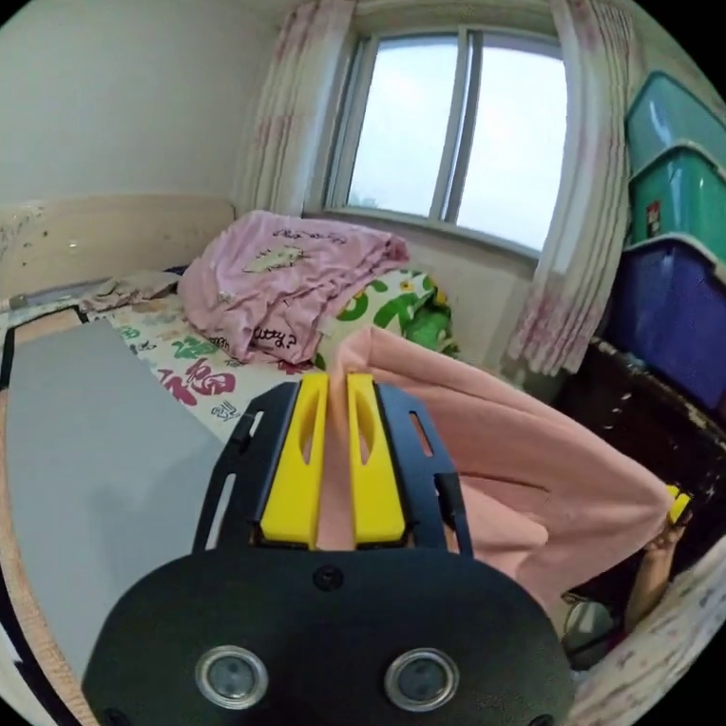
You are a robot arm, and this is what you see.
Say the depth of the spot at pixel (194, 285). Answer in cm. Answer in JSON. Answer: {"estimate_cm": 128.5}
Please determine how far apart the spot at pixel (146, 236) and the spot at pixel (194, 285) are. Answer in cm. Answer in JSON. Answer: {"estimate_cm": 140.4}
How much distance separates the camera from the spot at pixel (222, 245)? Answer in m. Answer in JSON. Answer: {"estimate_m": 1.395}
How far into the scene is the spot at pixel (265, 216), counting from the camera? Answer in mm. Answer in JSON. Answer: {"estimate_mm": 1575}
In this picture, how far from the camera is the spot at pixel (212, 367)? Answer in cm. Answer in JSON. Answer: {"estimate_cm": 96.7}
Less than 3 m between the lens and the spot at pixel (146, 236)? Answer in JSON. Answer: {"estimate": true}
